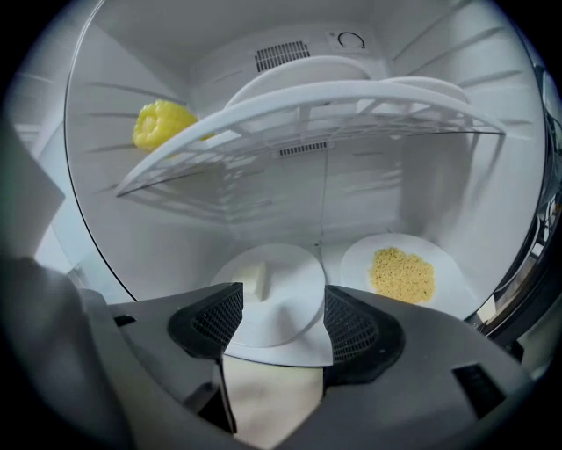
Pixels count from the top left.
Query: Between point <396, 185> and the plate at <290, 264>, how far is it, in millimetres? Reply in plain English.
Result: In the real scene, the plate at <290, 264> and point <396, 185> are separated by 225 millimetres, point to point.
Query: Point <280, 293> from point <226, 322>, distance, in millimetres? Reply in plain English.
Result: Straight-line distance, point <280, 293> to point <226, 322>: 84 millimetres.
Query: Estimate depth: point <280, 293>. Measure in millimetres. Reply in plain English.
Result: Measured from the camera, point <280, 293> is 145 millimetres away.
